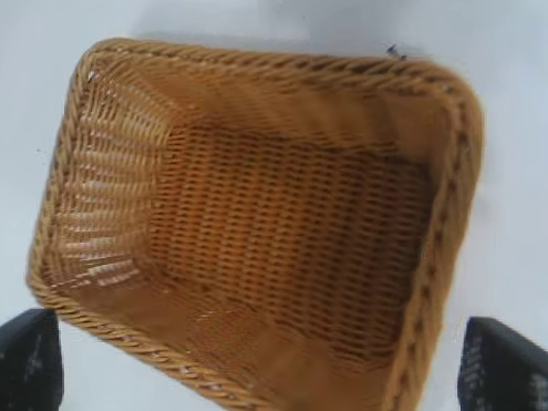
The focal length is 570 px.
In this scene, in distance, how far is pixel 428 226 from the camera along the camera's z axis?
0.251m

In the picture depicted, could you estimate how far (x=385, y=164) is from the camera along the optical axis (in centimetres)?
34.8

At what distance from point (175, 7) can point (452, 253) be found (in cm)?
32.3

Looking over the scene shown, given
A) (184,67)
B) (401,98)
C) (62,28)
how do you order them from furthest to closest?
(62,28) > (184,67) > (401,98)

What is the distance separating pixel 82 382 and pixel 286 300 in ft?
0.664

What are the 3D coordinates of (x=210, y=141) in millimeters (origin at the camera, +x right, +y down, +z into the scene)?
(-46, -47, 416)

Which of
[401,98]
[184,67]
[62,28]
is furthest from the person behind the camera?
[62,28]

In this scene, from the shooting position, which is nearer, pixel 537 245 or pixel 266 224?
pixel 537 245

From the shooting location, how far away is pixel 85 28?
1.696 ft

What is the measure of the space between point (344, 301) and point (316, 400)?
0.072m

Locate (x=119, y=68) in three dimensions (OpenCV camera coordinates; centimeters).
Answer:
(-10.3, -9.1, 37.7)

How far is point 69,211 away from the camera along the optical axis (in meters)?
0.396

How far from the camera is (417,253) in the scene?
334 millimetres

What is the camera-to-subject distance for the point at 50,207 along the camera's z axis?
0.386m

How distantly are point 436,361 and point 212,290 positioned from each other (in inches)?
6.22

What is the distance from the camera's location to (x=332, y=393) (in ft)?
0.993

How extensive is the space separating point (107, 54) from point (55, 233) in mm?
127

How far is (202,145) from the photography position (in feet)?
1.372

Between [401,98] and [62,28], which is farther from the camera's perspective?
[62,28]

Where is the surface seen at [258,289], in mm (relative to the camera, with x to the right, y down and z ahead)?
(-10, 57, 382)

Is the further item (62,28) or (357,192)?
(62,28)

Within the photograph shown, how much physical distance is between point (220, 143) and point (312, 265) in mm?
115

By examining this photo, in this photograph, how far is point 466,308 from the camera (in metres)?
0.319
